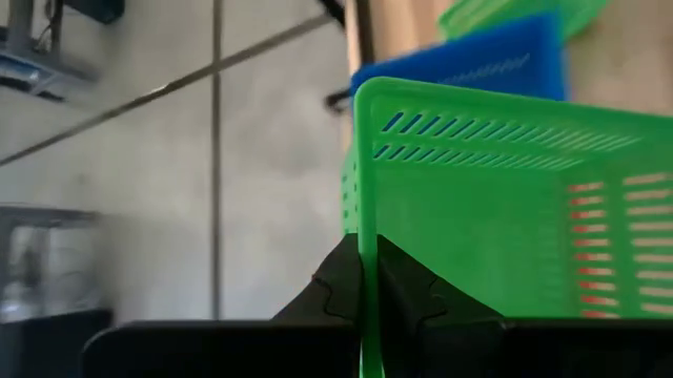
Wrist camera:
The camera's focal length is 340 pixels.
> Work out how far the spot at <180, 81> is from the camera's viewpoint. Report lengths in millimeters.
2215
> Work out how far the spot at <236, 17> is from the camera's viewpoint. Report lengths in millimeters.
2017
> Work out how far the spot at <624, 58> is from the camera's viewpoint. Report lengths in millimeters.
365
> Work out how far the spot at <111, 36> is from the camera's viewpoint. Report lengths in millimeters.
2744
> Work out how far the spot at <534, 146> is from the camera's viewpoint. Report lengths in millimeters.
157
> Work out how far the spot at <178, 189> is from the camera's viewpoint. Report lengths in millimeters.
2088
